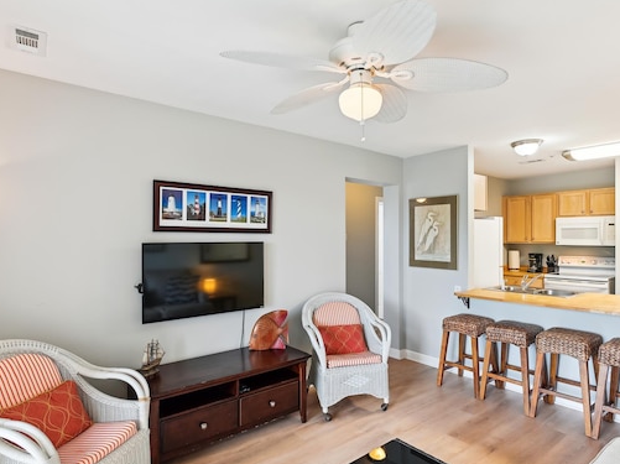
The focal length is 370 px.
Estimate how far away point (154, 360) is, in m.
2.551
